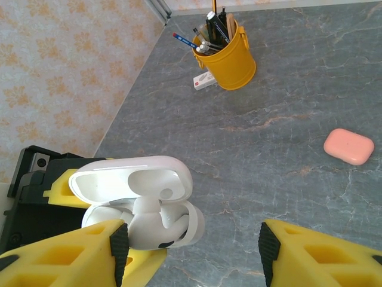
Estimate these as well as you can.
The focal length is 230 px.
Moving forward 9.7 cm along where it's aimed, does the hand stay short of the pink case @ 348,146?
Yep

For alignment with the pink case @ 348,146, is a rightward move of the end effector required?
Yep

